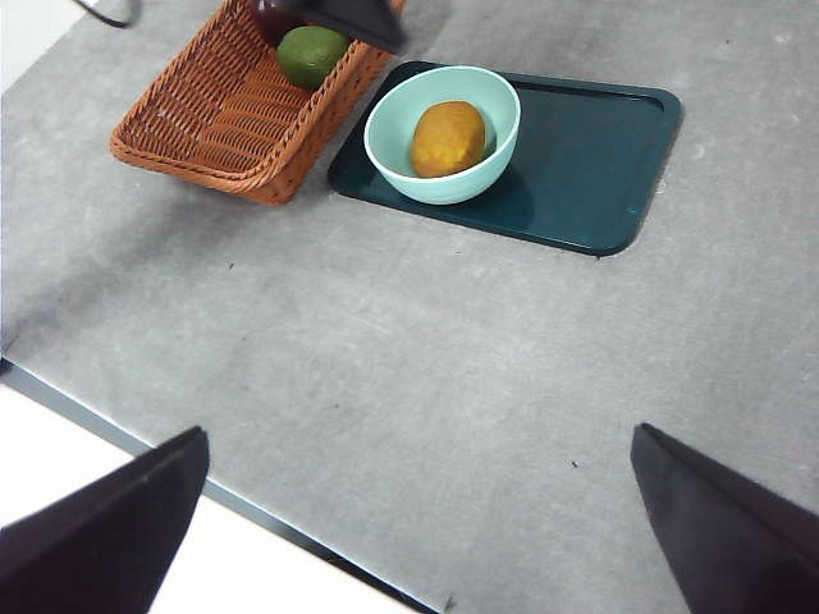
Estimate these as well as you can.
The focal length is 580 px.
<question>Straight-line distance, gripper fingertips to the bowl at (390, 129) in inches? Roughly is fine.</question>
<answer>15 inches</answer>
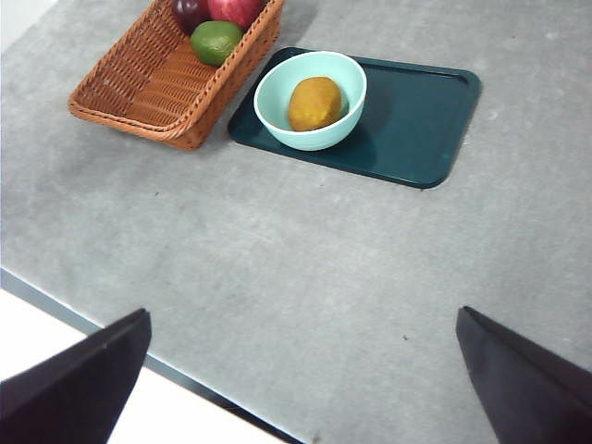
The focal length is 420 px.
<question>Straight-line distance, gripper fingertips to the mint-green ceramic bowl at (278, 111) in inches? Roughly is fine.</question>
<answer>15 inches</answer>
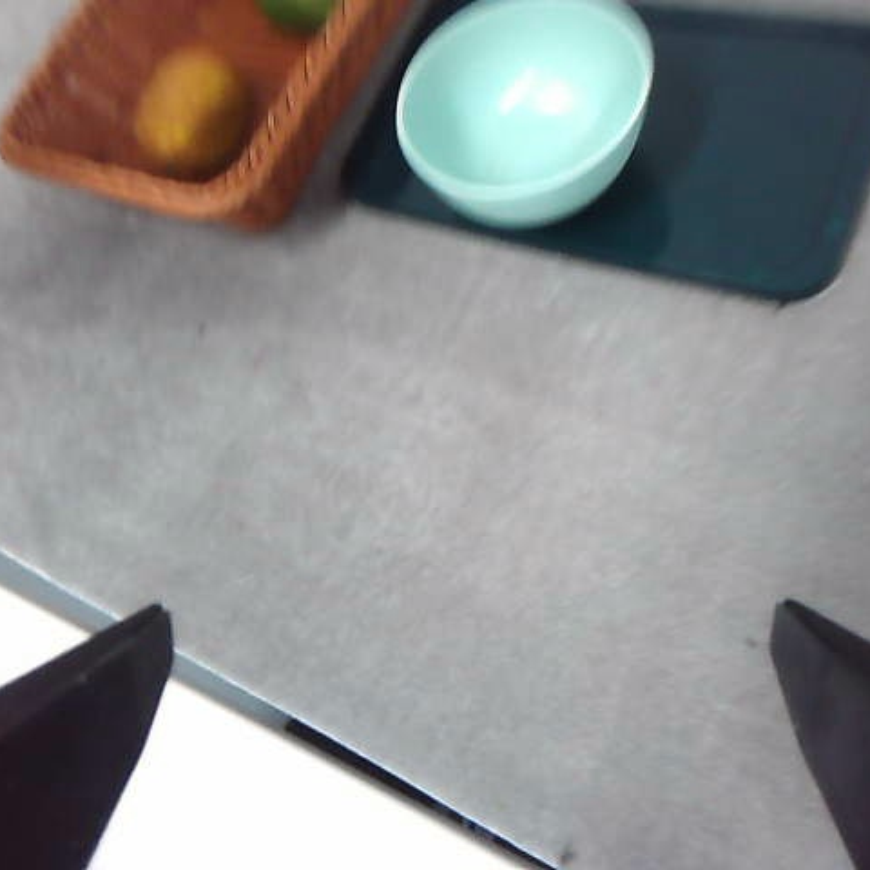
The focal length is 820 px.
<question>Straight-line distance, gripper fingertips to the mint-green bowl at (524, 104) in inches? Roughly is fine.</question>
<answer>15 inches</answer>
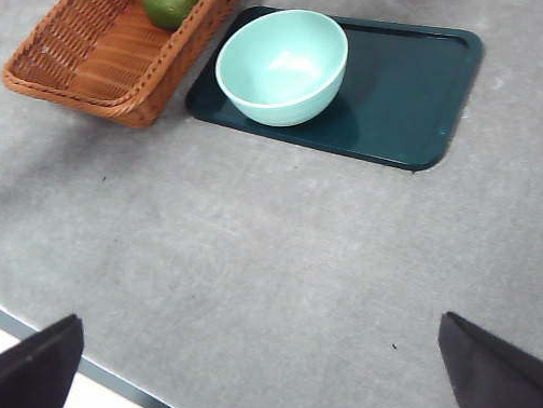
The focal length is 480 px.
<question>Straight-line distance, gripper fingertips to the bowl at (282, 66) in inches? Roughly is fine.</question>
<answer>16 inches</answer>
